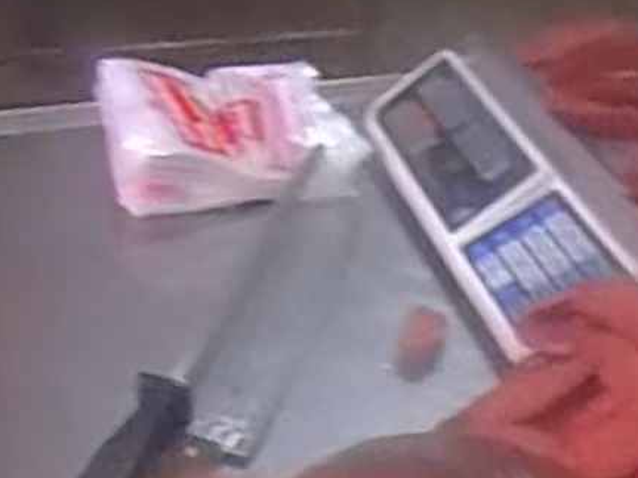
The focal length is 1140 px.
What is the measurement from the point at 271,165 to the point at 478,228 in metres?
0.17

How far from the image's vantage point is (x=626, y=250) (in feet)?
2.47

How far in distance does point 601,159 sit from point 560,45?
14.6 centimetres

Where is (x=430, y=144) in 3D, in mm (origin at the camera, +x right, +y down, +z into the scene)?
(87, -75, 905)

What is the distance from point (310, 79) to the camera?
990 millimetres

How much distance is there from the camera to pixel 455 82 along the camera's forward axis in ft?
3.08

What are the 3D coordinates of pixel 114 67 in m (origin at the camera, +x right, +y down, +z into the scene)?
(-0.166, -0.140, 0.931)

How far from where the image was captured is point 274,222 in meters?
0.89

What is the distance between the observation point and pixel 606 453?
58.5 centimetres

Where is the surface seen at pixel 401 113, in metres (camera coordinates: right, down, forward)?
(0.067, -0.103, 0.935)

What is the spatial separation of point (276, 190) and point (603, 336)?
1.031 ft

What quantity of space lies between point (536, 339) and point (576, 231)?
0.334ft

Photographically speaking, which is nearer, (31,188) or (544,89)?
(544,89)

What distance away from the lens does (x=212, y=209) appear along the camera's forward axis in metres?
0.88

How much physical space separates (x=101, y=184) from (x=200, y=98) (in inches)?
4.55

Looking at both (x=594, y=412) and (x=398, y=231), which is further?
(x=398, y=231)

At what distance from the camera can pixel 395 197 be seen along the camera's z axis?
34.37 inches

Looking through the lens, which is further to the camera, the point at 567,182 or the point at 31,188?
the point at 31,188

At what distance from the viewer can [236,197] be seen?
877 mm

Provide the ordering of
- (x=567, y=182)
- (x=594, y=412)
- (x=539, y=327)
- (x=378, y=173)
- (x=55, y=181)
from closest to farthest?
1. (x=594, y=412)
2. (x=539, y=327)
3. (x=567, y=182)
4. (x=378, y=173)
5. (x=55, y=181)

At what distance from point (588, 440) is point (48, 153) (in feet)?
1.79

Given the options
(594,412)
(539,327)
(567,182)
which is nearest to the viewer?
(594,412)

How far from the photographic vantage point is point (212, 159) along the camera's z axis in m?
0.86
